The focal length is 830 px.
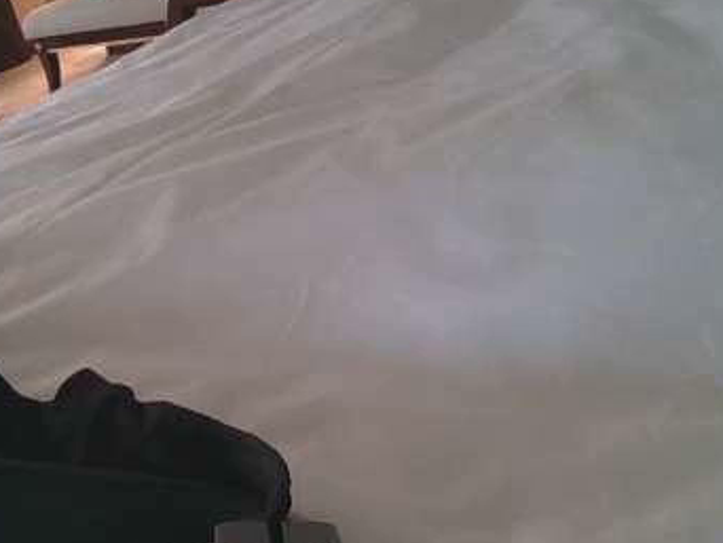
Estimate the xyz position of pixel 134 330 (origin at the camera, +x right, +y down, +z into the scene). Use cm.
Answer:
(-9.6, 2.5, 33.9)

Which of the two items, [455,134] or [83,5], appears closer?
[455,134]

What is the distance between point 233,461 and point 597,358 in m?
0.123

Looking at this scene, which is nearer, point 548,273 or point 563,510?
point 563,510

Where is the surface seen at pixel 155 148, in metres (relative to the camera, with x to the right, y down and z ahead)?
(-0.130, -0.078, 0.518)

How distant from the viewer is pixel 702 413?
253 mm

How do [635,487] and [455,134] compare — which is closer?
[635,487]

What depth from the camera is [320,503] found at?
24.1cm

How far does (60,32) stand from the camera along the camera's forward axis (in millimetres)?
3553

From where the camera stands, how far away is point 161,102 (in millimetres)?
648

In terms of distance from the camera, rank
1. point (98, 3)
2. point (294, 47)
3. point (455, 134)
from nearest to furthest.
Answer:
point (455, 134) → point (294, 47) → point (98, 3)

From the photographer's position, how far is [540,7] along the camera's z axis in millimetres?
651

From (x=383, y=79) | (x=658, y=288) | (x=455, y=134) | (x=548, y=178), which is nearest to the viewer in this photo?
(x=658, y=288)

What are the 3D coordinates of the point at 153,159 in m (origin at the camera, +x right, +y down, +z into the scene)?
(-0.127, -0.068, 0.499)

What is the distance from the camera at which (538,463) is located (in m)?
0.242

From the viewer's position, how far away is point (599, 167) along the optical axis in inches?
15.29

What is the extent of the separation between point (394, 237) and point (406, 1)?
425mm

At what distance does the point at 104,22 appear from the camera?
3424 mm

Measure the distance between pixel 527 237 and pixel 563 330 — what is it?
0.206ft

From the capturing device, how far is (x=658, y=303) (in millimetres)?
299

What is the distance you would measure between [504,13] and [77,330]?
44.7 cm

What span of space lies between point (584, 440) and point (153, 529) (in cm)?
12.6

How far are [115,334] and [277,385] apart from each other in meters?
0.087
